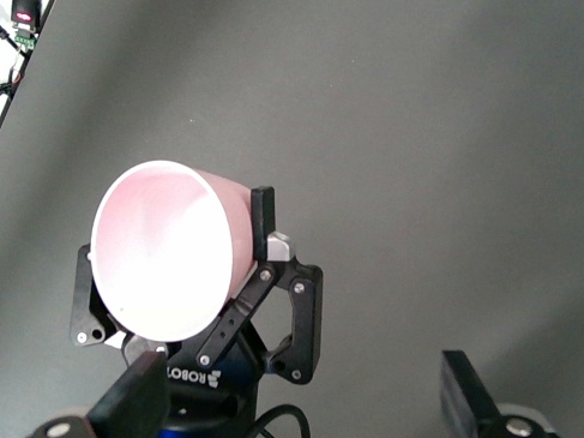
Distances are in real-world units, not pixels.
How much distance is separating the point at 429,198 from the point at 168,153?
1.264 feet

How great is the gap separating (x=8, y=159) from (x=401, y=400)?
755mm

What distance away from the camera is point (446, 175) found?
0.61 meters

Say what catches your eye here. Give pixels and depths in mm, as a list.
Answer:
- pink cup [168, 251]: 267 mm

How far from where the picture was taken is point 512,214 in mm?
607

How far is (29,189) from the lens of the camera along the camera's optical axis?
2.589ft

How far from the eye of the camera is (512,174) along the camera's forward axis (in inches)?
23.13

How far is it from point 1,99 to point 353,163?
54.7cm

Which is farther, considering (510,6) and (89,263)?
(510,6)

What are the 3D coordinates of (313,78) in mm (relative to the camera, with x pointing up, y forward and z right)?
(184, 603, 29)

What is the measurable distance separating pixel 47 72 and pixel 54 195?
197mm

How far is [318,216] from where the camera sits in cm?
68.0

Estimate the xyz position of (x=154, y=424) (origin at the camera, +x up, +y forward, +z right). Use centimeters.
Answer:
(-6.2, 14.6, -4.2)

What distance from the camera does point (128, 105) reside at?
684 millimetres

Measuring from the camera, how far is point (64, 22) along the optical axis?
658 millimetres

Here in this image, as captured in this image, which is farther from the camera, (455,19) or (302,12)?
(302,12)

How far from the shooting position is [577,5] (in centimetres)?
49.5
